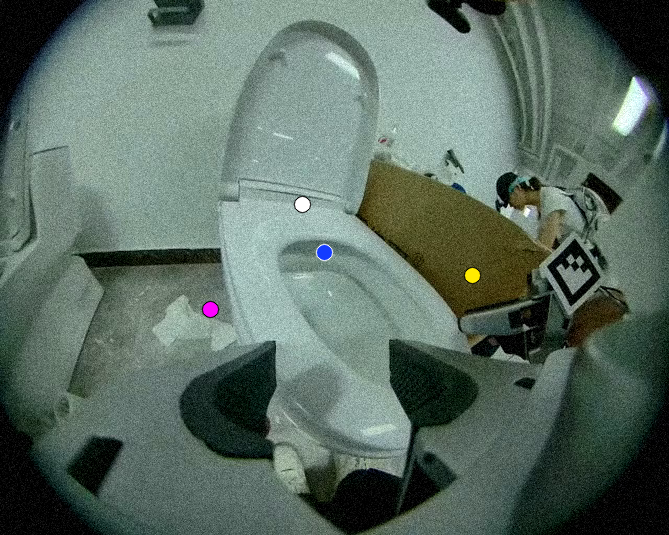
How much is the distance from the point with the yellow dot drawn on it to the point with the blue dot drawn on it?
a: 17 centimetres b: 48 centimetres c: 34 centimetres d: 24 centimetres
c
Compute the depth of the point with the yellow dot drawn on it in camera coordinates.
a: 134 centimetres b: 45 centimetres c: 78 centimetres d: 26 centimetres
d
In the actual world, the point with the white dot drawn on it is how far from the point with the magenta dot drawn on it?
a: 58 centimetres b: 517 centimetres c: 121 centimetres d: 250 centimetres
a
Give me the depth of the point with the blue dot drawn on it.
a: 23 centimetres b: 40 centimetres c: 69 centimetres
b
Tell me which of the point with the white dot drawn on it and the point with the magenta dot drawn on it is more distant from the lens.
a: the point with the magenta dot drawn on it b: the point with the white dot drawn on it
a
